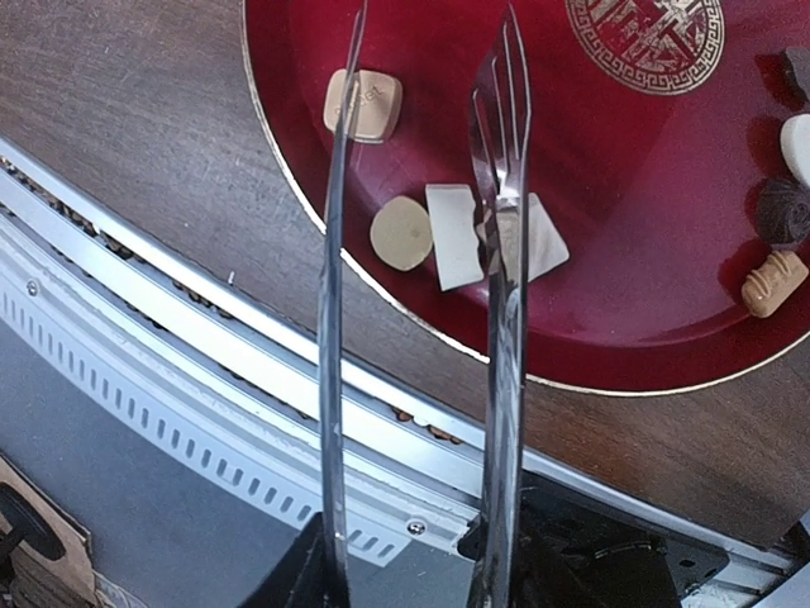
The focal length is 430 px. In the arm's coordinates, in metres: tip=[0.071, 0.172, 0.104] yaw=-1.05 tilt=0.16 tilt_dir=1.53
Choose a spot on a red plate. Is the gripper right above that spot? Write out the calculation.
Red plate: pixel (656, 146)
Spot straight below the gripper: (447, 353)
Gap right in the picture: about 0.083 m
Gap up in the picture: about 0.091 m
Picture right, in the arm's axes = (cos(yaw), sin(yaw)) = (cos(-1.05), sin(-1.05)) = (0.498, -0.867)
Picture up, in the arm's axes = (-sin(yaw), cos(yaw)) = (0.867, 0.498)
Move = gap right * picture right + gap up * picture up = 0.083 * (0.498, -0.867) + 0.091 * (0.867, 0.498) = (0.120, -0.027) m
Goal = tip + move = (0.071, 0.172) + (0.120, -0.027) = (0.191, 0.145) m
Distance to move = sqrt(0.120^2 + (-0.027)^2) = 0.123 m
Lined up (within 0.02 m)? 0.123 >= 0.02, so no
